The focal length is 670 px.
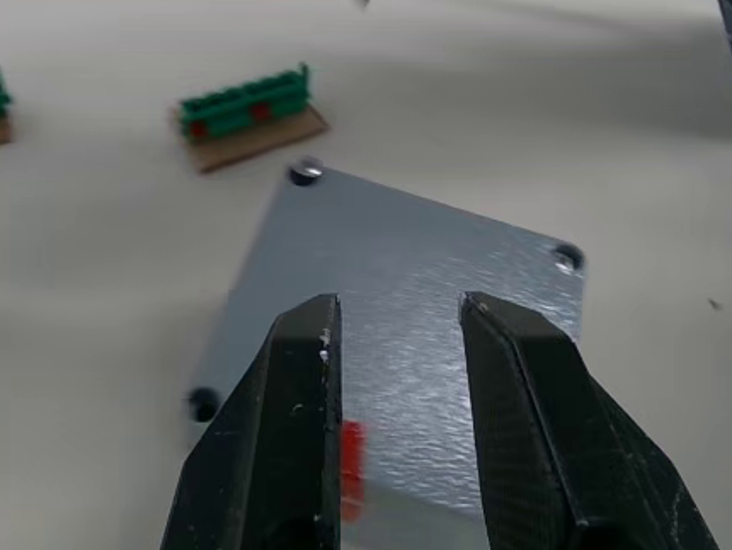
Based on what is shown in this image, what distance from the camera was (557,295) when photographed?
16.4 centimetres

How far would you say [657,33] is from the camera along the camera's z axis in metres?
0.327

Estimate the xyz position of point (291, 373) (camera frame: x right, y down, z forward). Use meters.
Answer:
(-0.008, 0.011, 0.075)

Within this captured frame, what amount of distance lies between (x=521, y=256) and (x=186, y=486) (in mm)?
121

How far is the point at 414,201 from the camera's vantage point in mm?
175

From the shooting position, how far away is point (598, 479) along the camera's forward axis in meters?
0.062

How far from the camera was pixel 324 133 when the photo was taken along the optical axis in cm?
25.9

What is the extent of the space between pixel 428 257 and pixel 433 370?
0.102 ft

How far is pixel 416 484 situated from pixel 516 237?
72 mm

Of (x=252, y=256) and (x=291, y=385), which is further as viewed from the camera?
(x=252, y=256)

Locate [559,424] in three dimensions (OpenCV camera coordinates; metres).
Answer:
(0.019, 0.015, 0.067)

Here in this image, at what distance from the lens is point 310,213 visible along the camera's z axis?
169mm

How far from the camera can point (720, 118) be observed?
300 millimetres

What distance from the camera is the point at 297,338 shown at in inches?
3.19

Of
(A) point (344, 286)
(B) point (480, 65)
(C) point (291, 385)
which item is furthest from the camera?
(B) point (480, 65)

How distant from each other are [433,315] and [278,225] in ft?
0.145

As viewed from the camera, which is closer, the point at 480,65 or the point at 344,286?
the point at 344,286

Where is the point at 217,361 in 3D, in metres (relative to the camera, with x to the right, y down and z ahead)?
(-0.032, 0.019, 0.143)

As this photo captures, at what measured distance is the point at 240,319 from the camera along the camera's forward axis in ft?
0.491

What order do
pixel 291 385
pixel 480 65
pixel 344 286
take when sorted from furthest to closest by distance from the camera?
pixel 480 65 > pixel 344 286 > pixel 291 385

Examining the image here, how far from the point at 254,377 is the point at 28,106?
220 millimetres
